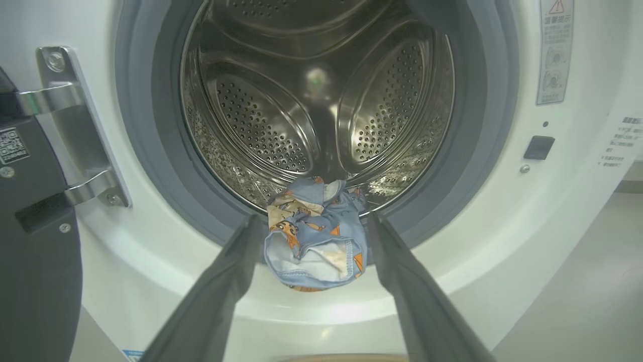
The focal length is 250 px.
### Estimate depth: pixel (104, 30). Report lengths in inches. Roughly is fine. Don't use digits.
seven inches

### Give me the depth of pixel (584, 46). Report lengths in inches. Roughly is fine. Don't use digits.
seven inches

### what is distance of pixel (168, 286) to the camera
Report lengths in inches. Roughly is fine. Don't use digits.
eleven inches

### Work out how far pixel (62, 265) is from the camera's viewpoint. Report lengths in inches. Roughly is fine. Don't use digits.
seven inches

